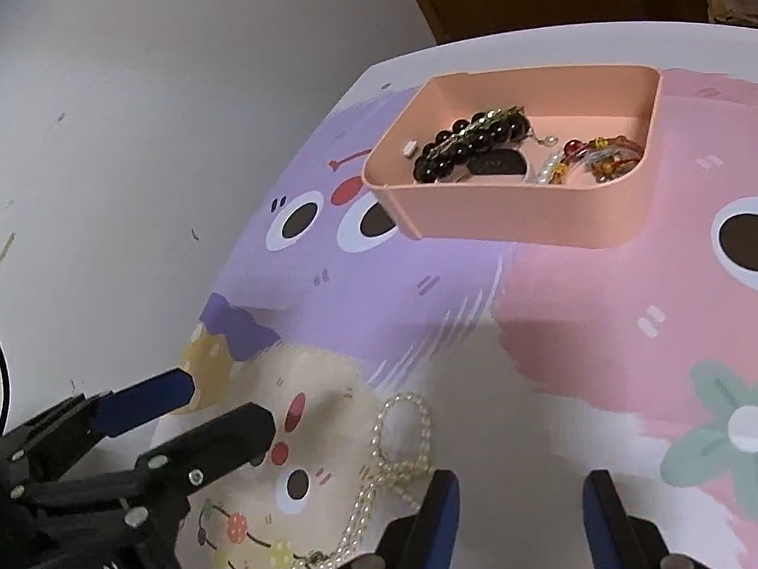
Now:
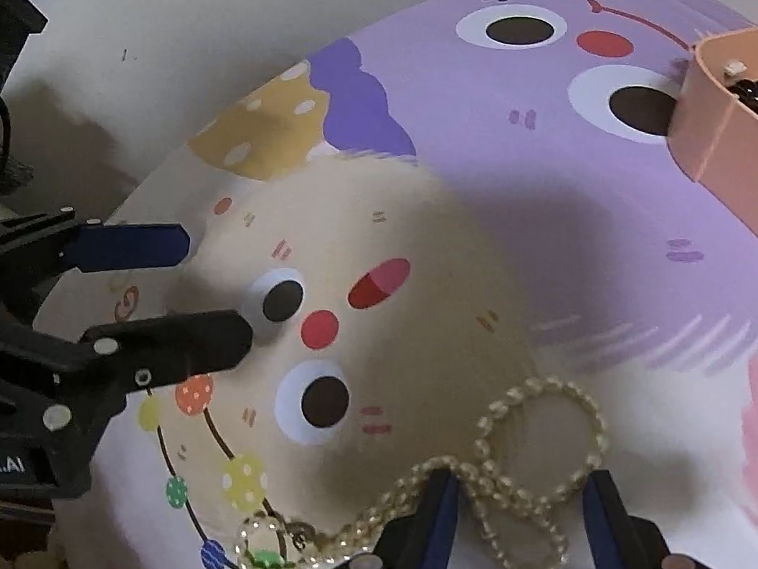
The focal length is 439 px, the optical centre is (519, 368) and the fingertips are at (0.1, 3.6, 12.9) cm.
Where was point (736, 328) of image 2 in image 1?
[474, 299]
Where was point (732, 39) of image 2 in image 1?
[391, 134]
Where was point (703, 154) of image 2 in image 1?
[408, 225]
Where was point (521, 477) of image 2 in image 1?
[401, 455]
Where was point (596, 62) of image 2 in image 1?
[346, 209]
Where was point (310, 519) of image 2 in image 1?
[319, 548]
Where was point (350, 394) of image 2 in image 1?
[306, 472]
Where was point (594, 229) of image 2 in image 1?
[377, 310]
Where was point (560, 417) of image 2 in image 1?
[400, 413]
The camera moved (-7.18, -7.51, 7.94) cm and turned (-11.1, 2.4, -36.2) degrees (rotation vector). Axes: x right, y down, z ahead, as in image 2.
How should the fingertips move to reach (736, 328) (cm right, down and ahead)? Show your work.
Same point in image 1: (474, 299)
Lens distortion: too large to triangulate
Estimated depth ≈ 14.5 cm
Right of the camera ≈ 7.9 cm
Down from the camera ≈ -1.4 cm
From the fingertips = (right, down, depth) - fingertips = (7.9, -1.4, 14.5) - (0.1, 3.6, 12.9) = (7.8, -5.0, 1.6) cm
Between the fingers? no
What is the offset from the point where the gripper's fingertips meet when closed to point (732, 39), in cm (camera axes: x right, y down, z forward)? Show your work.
Same point in image 1: (391, 134)
Lens distortion: too large to triangulate
Estimated depth ≈ 14.0 cm
Right of the camera ≈ 9.7 cm
Down from the camera ≈ -14.9 cm
From the fingertips = (right, down, depth) - fingertips = (9.7, -14.9, 14.0) - (0.1, 3.6, 12.9) = (9.6, -18.5, 1.1) cm
Between the fingers? no
